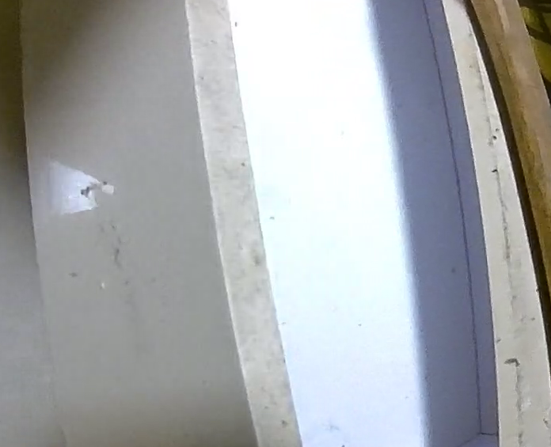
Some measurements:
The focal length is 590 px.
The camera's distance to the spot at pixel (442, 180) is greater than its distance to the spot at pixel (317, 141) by 7.5 cm.
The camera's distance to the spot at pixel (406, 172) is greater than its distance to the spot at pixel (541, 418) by 8.5 cm.
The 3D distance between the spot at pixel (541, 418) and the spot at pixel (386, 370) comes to 9.2 cm.
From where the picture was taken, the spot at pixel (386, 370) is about 32.3 cm away.
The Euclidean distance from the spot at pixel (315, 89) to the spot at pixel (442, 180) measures 12.2 cm.
